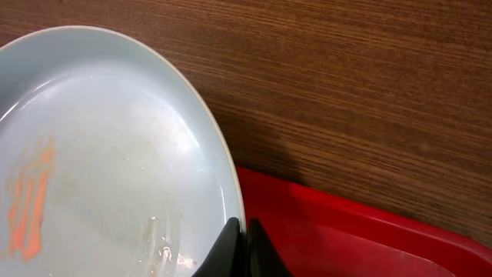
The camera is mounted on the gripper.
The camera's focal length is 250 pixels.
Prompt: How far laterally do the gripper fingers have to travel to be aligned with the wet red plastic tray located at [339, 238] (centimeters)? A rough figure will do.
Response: 5 cm to the right

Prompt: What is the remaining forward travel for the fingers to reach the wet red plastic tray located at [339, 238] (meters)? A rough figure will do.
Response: 0.02 m

